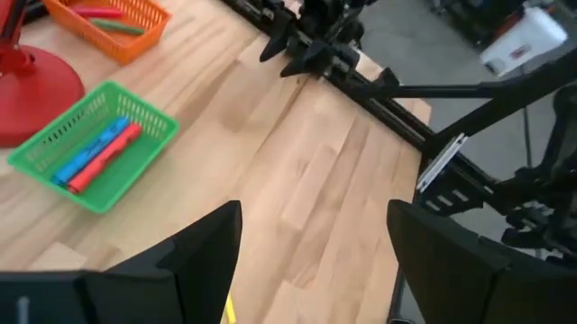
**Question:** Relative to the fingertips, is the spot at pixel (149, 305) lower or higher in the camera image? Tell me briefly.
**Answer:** The spot at pixel (149, 305) is lower in the camera image.

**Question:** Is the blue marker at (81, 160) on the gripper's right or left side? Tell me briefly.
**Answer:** Should be left.

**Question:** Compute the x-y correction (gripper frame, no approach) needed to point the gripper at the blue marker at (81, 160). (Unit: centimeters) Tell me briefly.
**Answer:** Go 27.9 cm left and 6.6 cm down.

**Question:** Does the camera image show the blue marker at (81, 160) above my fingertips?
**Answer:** Yes.

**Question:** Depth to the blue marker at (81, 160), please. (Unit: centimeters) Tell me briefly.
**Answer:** The blue marker at (81, 160) sits about 37.0 cm away.

